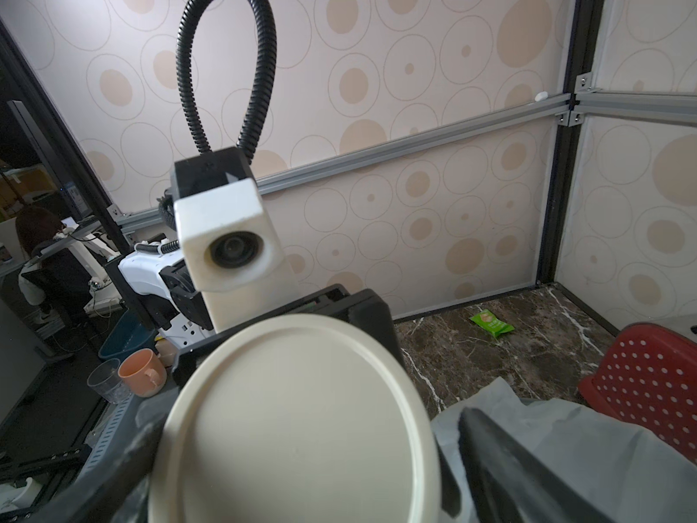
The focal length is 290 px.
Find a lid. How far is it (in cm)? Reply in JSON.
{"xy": [297, 434], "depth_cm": 9.2}
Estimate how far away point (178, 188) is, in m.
0.11
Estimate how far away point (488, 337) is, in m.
0.69
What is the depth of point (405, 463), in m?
0.08
